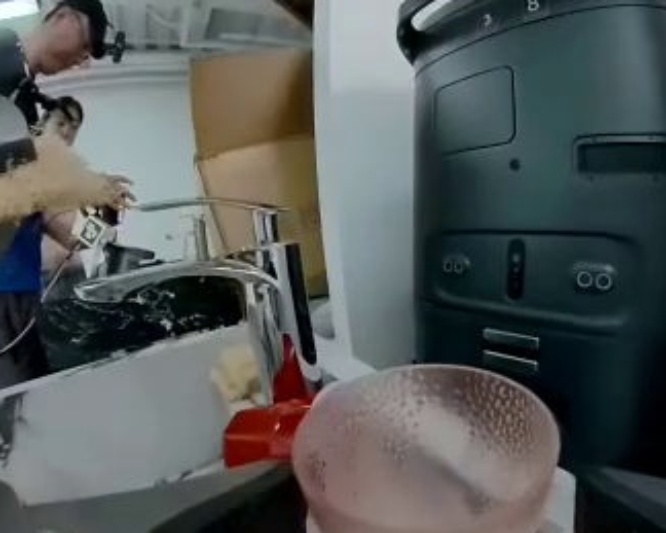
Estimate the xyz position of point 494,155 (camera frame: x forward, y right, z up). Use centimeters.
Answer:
(43.4, 23.9, 18.3)

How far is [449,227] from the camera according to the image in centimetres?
53.4

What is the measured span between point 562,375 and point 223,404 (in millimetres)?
504

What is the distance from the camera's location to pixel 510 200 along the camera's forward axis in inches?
16.43

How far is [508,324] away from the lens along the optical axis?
0.44 meters

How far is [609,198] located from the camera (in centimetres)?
29.4

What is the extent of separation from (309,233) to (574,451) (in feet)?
2.94

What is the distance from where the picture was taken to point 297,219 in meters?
0.99

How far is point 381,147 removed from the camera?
80.7 centimetres

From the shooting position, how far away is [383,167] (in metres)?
0.82

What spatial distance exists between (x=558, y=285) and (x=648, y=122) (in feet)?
0.83

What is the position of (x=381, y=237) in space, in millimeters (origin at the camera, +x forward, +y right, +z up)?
(831, 126, 78)

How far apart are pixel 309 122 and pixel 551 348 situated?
0.92 m

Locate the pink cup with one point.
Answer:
[424, 499]

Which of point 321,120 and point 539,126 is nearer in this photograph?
point 539,126

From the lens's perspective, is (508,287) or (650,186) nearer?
(650,186)

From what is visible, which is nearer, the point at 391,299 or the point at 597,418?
the point at 597,418

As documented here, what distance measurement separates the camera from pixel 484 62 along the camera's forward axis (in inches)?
16.98
